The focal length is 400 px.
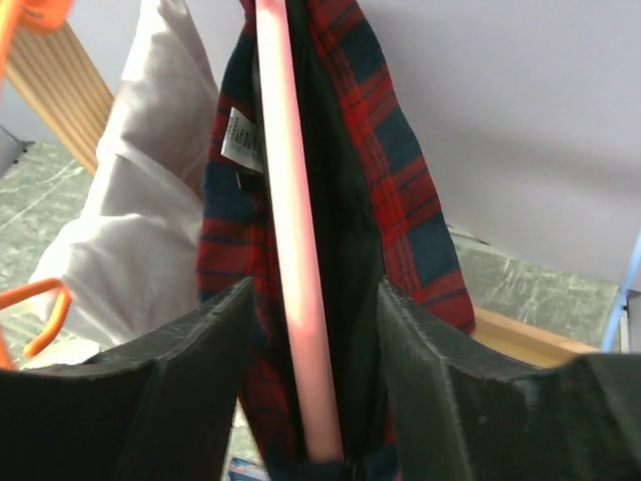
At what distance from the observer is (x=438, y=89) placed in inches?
17.33

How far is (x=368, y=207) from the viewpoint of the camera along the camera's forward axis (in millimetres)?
278

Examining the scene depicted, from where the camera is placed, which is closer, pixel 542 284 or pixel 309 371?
pixel 309 371

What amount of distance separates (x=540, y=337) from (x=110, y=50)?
0.690 m

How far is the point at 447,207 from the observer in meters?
0.617

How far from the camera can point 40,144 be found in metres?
0.799

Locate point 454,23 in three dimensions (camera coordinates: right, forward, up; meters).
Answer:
(0.119, 0.369, 0.203)

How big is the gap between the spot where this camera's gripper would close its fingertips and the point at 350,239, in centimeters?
13.5

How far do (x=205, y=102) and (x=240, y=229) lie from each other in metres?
0.186

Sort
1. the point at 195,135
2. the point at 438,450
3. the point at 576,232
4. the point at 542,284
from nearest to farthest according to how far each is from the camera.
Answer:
the point at 438,450 → the point at 195,135 → the point at 576,232 → the point at 542,284

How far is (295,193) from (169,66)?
240 mm

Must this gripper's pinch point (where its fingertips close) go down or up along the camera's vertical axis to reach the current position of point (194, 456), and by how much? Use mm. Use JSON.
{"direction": "down", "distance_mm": 27}

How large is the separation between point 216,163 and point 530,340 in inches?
19.48

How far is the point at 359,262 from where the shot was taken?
0.268m

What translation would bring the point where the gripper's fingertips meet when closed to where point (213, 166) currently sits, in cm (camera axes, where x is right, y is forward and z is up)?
(-5.6, 6.2, 5.7)

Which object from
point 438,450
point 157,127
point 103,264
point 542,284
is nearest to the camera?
point 438,450

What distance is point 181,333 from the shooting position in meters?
0.091

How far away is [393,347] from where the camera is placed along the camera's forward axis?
0.342ft

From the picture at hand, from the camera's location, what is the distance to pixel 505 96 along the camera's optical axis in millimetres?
416

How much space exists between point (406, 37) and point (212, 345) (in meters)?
0.396

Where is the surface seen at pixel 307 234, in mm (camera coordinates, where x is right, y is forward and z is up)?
(-6, 121, 1)

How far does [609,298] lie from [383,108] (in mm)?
527

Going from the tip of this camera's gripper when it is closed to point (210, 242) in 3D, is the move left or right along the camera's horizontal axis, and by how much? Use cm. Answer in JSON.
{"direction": "left", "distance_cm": 5.1}

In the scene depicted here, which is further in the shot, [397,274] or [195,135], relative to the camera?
[195,135]

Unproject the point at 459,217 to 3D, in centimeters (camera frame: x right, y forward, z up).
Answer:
(20.8, 62.4, 3.3)

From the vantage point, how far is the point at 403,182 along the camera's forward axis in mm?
262

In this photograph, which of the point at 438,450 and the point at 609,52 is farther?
the point at 609,52
